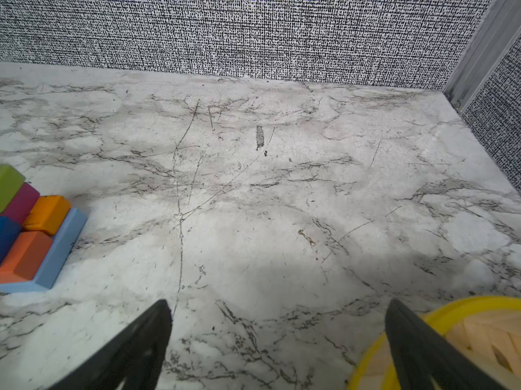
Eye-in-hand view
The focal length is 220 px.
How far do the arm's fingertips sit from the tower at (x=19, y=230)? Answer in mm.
I'd put it at 196 millimeters.
